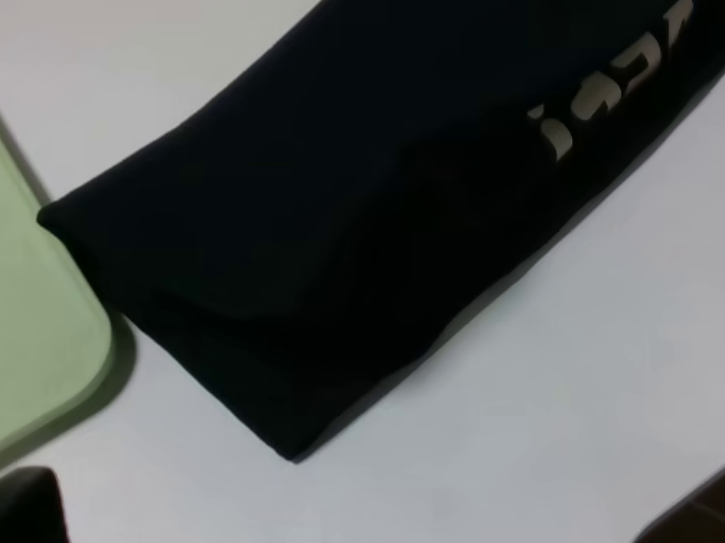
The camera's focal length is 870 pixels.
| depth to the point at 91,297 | 417 millimeters. |
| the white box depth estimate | White box not visible. |
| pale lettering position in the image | 590,98 |
